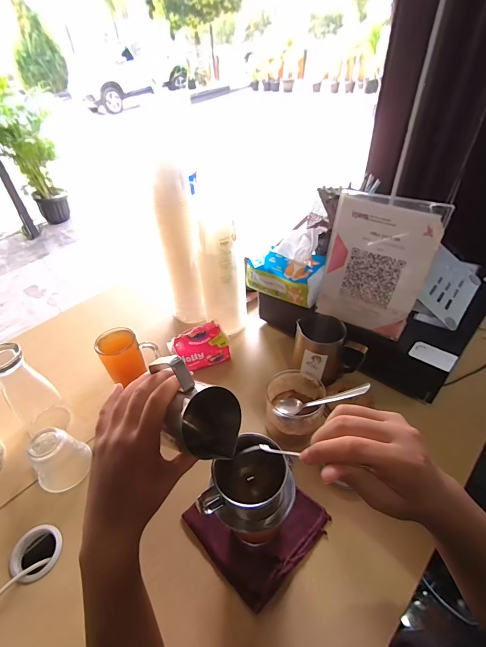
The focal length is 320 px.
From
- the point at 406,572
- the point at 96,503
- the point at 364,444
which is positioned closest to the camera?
the point at 364,444

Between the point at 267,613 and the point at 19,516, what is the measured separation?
1.224 ft

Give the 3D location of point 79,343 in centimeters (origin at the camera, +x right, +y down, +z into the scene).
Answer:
(-38.3, 5.0, 73.1)

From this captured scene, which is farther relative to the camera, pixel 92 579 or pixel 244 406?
pixel 244 406

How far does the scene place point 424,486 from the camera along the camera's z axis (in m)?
0.23

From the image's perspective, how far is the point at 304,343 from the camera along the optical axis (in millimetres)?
560

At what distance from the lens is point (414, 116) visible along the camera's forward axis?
78.3cm

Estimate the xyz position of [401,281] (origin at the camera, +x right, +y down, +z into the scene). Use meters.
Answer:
(0.240, -0.060, 0.511)

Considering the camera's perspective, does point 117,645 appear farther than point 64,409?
No

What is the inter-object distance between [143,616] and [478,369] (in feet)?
2.12

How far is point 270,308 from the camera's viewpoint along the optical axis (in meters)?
0.69

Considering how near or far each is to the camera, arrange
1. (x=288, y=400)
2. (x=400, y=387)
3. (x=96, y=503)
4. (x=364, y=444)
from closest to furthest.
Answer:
(x=364, y=444) → (x=96, y=503) → (x=288, y=400) → (x=400, y=387)

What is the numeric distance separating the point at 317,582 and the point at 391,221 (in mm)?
490

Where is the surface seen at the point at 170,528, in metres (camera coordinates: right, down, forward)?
(-0.100, 0.283, 0.412)

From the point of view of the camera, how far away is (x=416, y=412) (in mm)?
544

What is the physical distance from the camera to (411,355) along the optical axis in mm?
526

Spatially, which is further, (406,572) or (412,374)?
(412,374)

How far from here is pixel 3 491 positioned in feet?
1.57

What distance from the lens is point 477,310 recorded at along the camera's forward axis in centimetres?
63.0

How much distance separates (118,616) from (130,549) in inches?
1.88

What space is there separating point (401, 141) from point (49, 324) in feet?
2.98

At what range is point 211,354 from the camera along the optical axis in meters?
0.62

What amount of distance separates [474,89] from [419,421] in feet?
2.49
